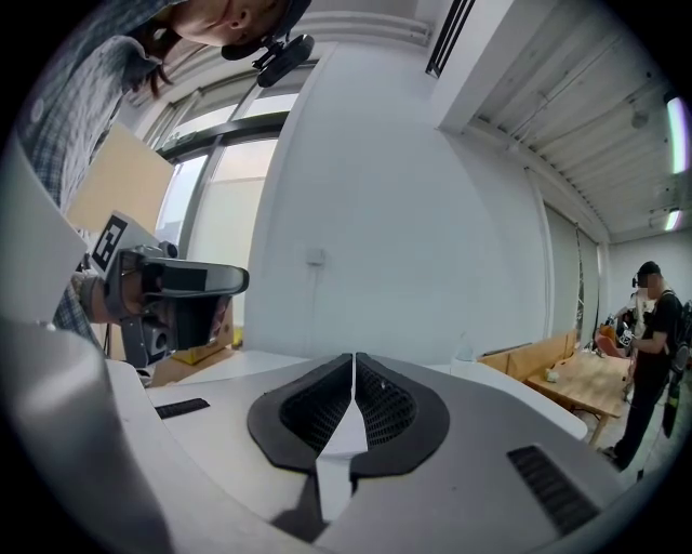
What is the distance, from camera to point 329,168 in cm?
88.1

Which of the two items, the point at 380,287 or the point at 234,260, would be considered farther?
the point at 234,260

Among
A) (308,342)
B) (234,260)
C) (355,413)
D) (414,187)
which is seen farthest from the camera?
(234,260)

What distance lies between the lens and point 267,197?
0.836 m

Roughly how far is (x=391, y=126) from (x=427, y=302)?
1251 millimetres

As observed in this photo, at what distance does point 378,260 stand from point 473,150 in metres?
1.275

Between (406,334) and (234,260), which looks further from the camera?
(234,260)

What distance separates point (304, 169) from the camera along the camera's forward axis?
87.4 cm

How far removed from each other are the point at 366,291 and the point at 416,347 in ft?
1.403

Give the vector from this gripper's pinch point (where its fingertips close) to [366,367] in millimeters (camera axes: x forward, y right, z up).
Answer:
(-15, 16, -3)

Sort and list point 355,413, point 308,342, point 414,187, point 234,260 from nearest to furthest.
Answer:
point 355,413 < point 308,342 < point 414,187 < point 234,260

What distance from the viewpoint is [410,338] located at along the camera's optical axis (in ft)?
2.717

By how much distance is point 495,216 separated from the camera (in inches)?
36.11

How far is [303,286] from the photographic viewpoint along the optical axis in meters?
0.827

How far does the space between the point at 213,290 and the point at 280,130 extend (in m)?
1.814

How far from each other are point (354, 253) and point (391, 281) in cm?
24.9

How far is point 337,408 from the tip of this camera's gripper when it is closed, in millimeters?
38

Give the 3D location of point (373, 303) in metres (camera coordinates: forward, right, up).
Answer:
(0.835, 0.120, -0.148)

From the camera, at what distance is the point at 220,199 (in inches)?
46.29

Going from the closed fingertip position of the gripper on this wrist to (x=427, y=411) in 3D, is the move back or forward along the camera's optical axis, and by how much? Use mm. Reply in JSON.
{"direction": "back", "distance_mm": 58}

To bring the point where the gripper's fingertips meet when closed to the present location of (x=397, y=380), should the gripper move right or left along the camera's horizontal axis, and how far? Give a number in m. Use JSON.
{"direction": "right", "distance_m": 0.031}

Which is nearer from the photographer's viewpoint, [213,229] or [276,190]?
[276,190]

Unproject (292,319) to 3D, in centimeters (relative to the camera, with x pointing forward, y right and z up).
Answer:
(81.1, -30.2, -23.4)

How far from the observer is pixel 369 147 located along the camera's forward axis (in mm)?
905

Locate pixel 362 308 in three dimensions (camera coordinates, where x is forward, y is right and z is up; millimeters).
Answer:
(831, 64, -176)

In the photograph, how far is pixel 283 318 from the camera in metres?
0.808

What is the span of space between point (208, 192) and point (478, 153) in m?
2.456
